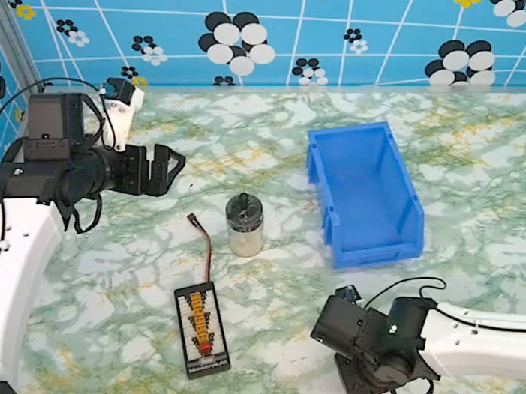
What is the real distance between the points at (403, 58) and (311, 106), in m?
0.232
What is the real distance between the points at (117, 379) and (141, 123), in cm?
51.8
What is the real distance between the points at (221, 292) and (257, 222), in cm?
14.0
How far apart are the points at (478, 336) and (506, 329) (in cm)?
2.8
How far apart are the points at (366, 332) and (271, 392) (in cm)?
25.7
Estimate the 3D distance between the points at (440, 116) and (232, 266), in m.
0.552
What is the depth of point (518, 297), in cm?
92.1
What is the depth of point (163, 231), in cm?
100.6
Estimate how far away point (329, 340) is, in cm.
67.6
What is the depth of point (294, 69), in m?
1.233
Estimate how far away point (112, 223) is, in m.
1.016
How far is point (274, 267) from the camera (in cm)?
95.7
